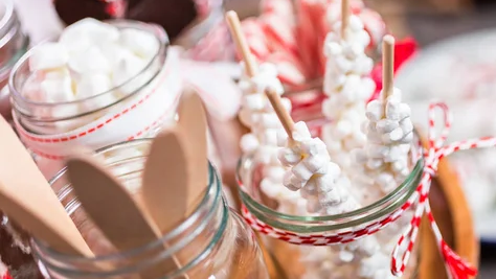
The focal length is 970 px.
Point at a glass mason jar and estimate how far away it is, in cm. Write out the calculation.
Location: (97, 110)
Endpoints: (20, 135), (179, 78)
Apparent size = sqrt((179 - 20)**2 + (135 - 78)**2) = 169 px
Actual size ~ 7.5 cm
Depth = focal length * actual size / apparent size = 970 * 7.5 / 169 = 43.0 cm
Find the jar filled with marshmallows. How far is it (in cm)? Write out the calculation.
Location: (93, 88)
Endpoints: (16, 121), (177, 52)
Apparent size = sqrt((177 - 16)**2 + (121 - 52)**2) = 175 px
Actual size ~ 7.8 cm
Depth = focal length * actual size / apparent size = 970 * 7.8 / 175 = 43.2 cm
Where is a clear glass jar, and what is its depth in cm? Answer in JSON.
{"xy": [334, 269], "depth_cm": 42.5}
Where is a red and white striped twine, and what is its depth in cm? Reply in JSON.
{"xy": [421, 209], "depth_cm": 42.8}
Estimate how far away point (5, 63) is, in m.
0.467
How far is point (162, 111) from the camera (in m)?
0.447
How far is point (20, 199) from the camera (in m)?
0.348
